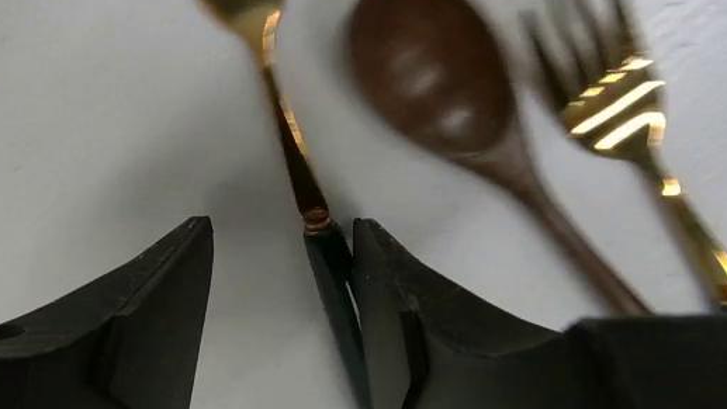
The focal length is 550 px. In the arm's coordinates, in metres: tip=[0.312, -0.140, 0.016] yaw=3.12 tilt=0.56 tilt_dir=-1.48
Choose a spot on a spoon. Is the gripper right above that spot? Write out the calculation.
Spoon: pixel (428, 66)
Going straight down, the gripper lands at: (279, 223)
Offset right in the picture ~ 0.036 m
Offset up in the picture ~ 0.045 m
Picture right, in the arm's axes = (cos(yaw), sin(yaw)) = (cos(3.12), sin(3.12)) = (-1.000, 0.022)
Picture up, in the arm's axes = (-sin(yaw), cos(yaw)) = (-0.022, -1.000)
Move = offset right * picture right + offset up * picture up = 0.036 * (-1.000, 0.022) + 0.045 * (-0.022, -1.000) = (-0.037, -0.044) m
Target = tip + move = (0.312, -0.140) + (-0.037, -0.044) = (0.275, -0.184) m
Distance to move = sqrt((-0.037)**2 + (-0.044)**2) = 0.057 m
Lined up (within 0.02 m)? 0.057 >= 0.02, so no
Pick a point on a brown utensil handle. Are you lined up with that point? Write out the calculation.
Brown utensil handle: pixel (599, 273)
Going straight down, the gripper lands at: (279, 223)
Offset right in the picture ~ 0.088 m
Offset up in the picture ~ -0.013 m
Picture right, in the arm's axes = (cos(yaw), sin(yaw)) = (cos(3.12), sin(3.12)) = (-1.000, 0.022)
Picture up, in the arm's axes = (-sin(yaw), cos(yaw)) = (-0.022, -1.000)
Move = offset right * picture right + offset up * picture up = 0.088 * (-1.000, 0.022) + (-0.013) * (-0.022, -1.000) = (-0.088, 0.015) m
Target = tip + move = (0.312, -0.140) + (-0.088, 0.015) = (0.224, -0.125) m
Distance to move = sqrt((-0.088)**2 + 0.015**2) = 0.089 m
Lined up (within 0.02 m)? 0.089 >= 0.02, so no
